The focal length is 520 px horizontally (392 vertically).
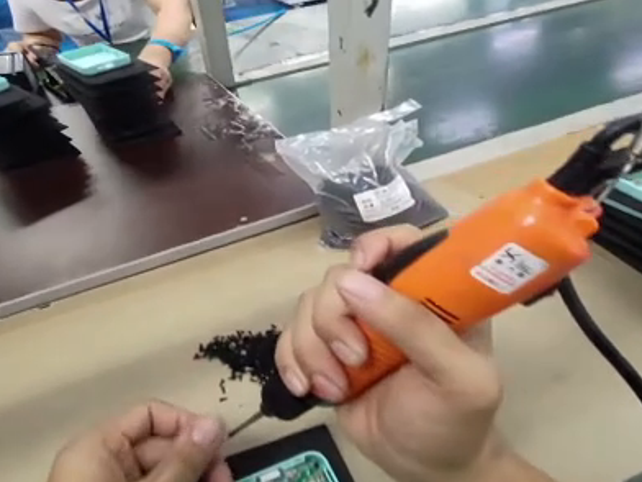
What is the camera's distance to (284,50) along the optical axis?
101.5 centimetres

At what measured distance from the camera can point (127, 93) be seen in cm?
64.6

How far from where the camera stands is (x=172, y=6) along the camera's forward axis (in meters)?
0.903

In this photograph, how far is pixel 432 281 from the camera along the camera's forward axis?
240 mm

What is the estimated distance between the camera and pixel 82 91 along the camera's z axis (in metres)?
0.633

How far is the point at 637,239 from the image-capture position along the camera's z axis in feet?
1.622

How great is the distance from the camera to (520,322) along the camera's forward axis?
431mm

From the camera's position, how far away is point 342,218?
0.509 m

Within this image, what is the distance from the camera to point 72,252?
61.1 cm

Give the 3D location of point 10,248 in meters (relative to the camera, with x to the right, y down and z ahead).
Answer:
(-0.370, 0.017, 0.611)
